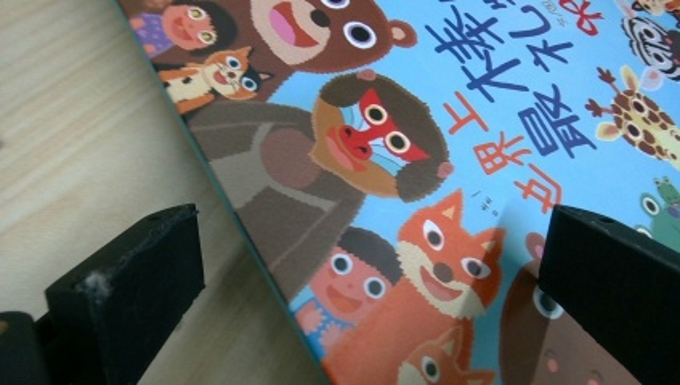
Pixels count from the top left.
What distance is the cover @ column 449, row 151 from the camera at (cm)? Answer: 9.5 cm
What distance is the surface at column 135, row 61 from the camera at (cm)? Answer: 12.8 cm
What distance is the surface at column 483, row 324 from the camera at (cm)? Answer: 7.9 cm
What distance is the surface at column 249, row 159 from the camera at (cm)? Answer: 8.1 cm
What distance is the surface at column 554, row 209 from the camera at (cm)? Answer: 8.0 cm
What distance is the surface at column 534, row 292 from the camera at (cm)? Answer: 8.5 cm
